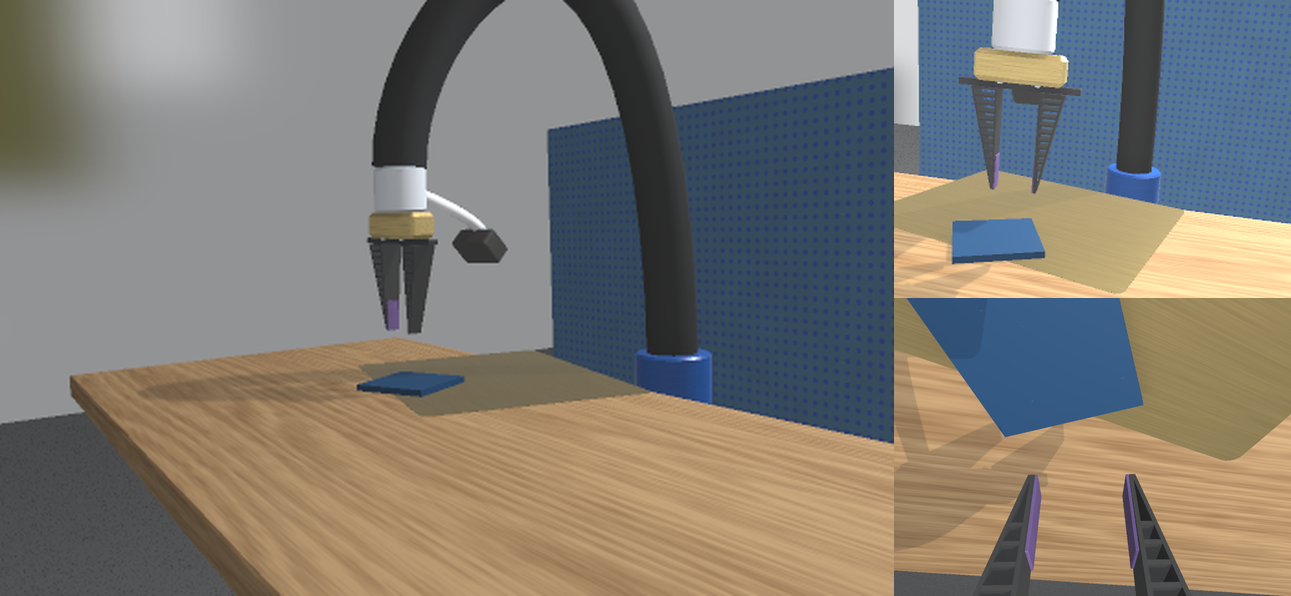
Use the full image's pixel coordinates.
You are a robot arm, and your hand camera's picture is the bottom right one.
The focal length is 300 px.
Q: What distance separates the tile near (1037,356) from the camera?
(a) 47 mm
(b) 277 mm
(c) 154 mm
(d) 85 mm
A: (c)
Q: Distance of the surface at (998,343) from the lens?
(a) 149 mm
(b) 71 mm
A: (a)
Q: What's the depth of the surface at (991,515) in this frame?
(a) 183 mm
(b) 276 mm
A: (b)
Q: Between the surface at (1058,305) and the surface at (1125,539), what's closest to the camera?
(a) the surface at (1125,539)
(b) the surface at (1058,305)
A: (b)
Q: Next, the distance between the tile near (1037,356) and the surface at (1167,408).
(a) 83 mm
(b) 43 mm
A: (a)
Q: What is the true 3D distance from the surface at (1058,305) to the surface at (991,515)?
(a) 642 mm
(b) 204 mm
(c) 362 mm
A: (b)
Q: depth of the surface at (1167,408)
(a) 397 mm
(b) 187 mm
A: (b)
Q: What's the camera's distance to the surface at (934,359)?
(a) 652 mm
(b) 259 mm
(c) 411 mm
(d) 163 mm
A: (d)
